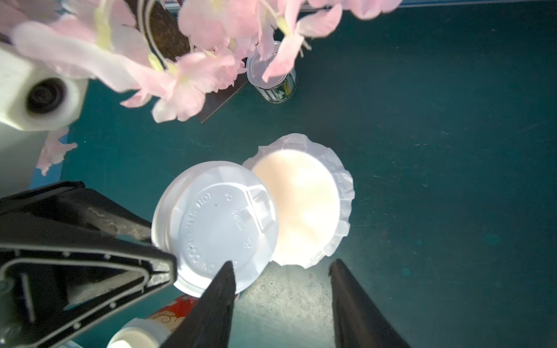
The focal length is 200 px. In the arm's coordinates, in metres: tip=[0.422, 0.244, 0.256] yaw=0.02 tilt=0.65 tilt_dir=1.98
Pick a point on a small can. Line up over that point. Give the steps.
Small can: pixel (277, 90)
Where the gripper would land: (304, 241)
Offset right in the picture ≈ -0.059 m
Offset up in the picture ≈ 0.196 m
Picture right, in the arm's axes = (cos(yaw), sin(yaw)) = (cos(0.02), sin(0.02)) = (1.000, 0.020)
Picture up, in the arm's axes = (-sin(yaw), cos(yaw)) = (-0.020, 1.000)
Move = offset right * picture right + offset up * picture up = -0.059 * (1.000, 0.020) + 0.196 * (-0.020, 1.000) = (-0.063, 0.195) m
Goal = tip + move = (0.422, 0.244) + (-0.063, 0.195) = (0.359, 0.439) m
Distance to move = sqrt((-0.063)^2 + 0.195^2) = 0.205 m
Lined up before moving (within 0.02 m)? 0.205 >= 0.02, so no
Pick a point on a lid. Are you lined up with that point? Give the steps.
Lid: pixel (215, 224)
Where the gripper would land: (304, 241)
Offset right in the picture ≈ -0.048 m
Offset up in the picture ≈ 0.020 m
Picture right, in the arm's axes = (cos(yaw), sin(yaw)) = (cos(0.02), sin(0.02)) = (1.000, 0.020)
Picture up, in the arm's axes = (-sin(yaw), cos(yaw)) = (-0.020, 1.000)
Move = offset right * picture right + offset up * picture up = -0.048 * (1.000, 0.020) + 0.020 * (-0.020, 1.000) = (-0.048, 0.019) m
Goal = tip + move = (0.422, 0.244) + (-0.048, 0.019) = (0.374, 0.263) m
Distance to move = sqrt((-0.048)^2 + 0.019^2) = 0.052 m
Lined up (within 0.02 m)? 0.052 >= 0.02, so no
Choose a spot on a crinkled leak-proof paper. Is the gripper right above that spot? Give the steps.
Crinkled leak-proof paper: pixel (296, 141)
Where the gripper would land: (304, 241)
Offset right in the picture ≈ -0.005 m
Offset up in the picture ≈ 0.083 m
Picture right, in the arm's axes = (cos(yaw), sin(yaw)) = (cos(0.02), sin(0.02)) = (1.000, 0.020)
Picture up, in the arm's axes = (-sin(yaw), cos(yaw)) = (-0.020, 1.000)
Move = offset right * picture right + offset up * picture up = -0.005 * (1.000, 0.020) + 0.083 * (-0.020, 1.000) = (-0.007, 0.083) m
Goal = tip + move = (0.422, 0.244) + (-0.007, 0.083) = (0.415, 0.327) m
Distance to move = sqrt((-0.007)^2 + 0.083^2) = 0.083 m
Lined up (within 0.02 m)? 0.083 >= 0.02, so no
